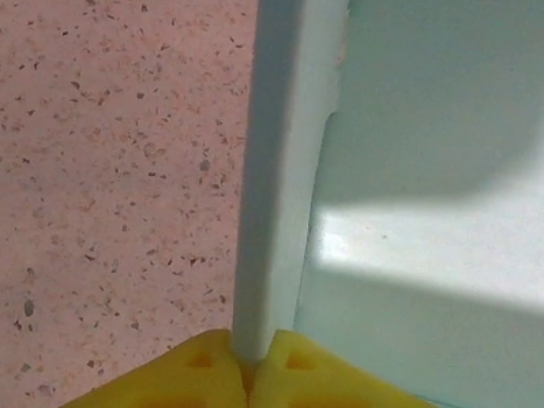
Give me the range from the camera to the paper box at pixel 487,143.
The paper box at pixel 487,143 sits about 3.9 inches away.
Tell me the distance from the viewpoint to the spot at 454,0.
Roughly 3.6 inches.
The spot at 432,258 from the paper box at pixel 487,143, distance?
Estimated: 1.0 inches.
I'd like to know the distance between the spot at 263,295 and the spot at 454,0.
Roughly 2.3 inches.
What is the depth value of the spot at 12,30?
I'd estimate 7.8 inches.
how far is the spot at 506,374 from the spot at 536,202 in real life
I'd say 1.5 inches.
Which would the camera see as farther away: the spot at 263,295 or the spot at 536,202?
It would be the spot at 536,202.
